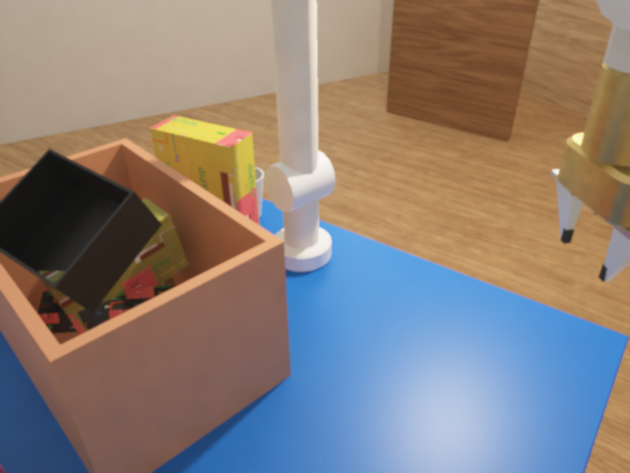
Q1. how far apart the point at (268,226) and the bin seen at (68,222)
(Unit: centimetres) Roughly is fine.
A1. Approximately 41 cm

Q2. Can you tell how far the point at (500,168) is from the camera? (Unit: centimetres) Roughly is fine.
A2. Approximately 267 cm

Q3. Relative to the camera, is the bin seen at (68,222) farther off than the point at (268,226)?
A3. No

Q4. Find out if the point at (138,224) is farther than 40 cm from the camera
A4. Yes

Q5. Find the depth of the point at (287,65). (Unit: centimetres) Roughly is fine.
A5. Approximately 74 cm

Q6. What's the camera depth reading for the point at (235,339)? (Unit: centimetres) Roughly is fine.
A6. Approximately 62 cm

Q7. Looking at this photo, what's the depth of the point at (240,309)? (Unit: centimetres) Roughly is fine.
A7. Approximately 61 cm

